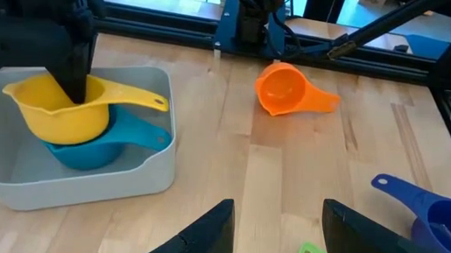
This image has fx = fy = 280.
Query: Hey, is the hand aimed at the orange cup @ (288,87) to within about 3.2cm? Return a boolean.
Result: false
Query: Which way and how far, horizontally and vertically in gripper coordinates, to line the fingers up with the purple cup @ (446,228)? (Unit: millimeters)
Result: Move the gripper 226mm right and 139mm down.
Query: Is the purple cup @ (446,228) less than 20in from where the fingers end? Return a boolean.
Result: true
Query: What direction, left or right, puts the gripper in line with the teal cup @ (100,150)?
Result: For the teal cup @ (100,150), it's left.
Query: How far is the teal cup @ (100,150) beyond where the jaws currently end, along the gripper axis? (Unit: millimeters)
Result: Around 204mm to go.
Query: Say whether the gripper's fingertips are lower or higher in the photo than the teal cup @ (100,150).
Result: The gripper's fingertips are lower in the photo.
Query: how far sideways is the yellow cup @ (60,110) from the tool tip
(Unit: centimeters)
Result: For the yellow cup @ (60,110): 18.9cm left.
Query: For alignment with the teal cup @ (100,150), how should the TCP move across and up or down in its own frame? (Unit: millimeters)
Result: Move 181mm left and 41mm down.
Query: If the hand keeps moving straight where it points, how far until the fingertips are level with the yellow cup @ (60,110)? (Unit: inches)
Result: 6.5in or so.
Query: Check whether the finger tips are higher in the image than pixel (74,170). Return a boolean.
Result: False.
